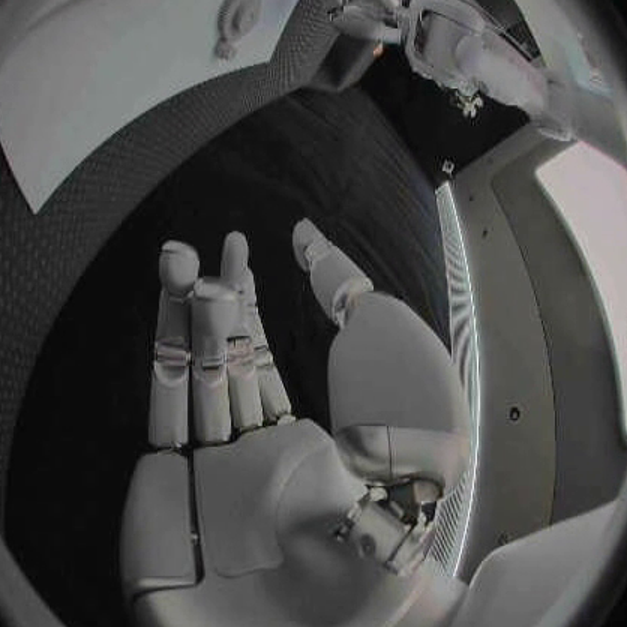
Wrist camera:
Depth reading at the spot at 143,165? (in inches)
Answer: 6 inches from the camera.
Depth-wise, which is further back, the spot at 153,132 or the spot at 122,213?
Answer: Probably the spot at 122,213.
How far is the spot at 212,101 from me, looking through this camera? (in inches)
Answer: Its depth is about 8 inches.
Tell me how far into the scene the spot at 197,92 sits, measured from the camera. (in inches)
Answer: Somewhere near 6 inches.
